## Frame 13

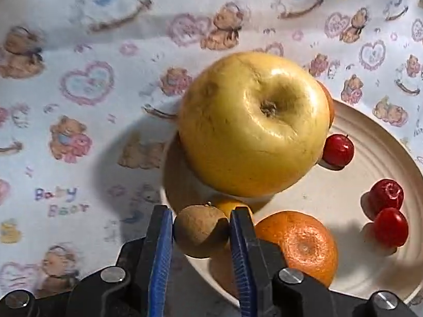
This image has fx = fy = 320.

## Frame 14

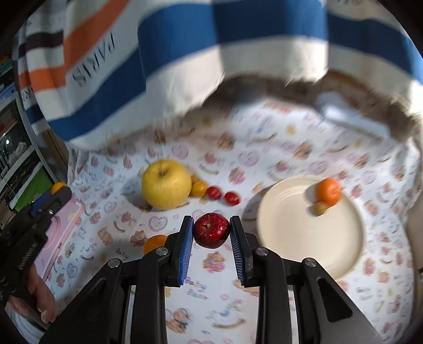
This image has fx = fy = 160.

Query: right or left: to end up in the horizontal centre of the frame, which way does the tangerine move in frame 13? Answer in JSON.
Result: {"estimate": "left"}
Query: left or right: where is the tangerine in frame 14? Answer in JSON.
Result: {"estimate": "right"}
